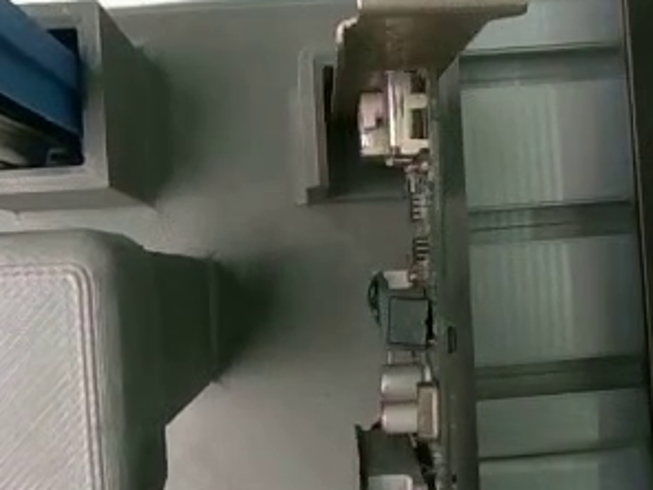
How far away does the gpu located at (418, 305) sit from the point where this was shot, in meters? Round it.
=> The depth is 0.15 m.
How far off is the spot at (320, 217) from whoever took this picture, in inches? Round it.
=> Its depth is about 9 in.
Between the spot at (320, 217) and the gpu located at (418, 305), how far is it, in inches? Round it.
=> Approximately 3 in.
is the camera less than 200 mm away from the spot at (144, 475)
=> Yes.
